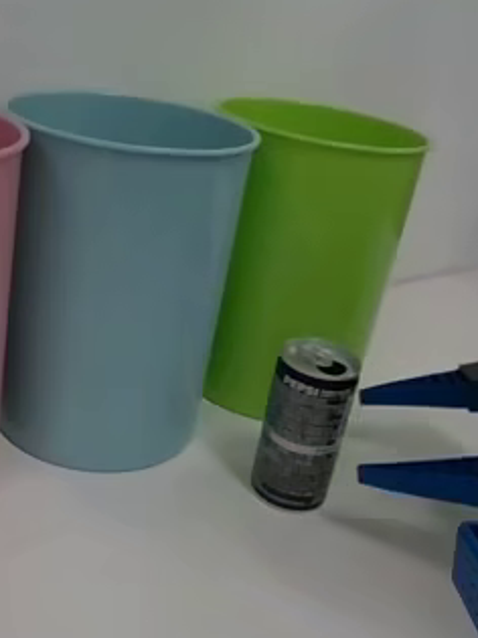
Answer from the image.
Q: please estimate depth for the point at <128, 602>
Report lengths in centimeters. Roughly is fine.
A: About 41 centimeters
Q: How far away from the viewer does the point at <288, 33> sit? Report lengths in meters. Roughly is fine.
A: About 0.68 meters
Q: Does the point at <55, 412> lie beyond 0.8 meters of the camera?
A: No
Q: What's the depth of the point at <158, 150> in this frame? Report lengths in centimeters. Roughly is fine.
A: About 43 centimeters
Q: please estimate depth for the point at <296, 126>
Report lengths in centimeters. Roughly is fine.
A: About 67 centimeters
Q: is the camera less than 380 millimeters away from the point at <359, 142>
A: No
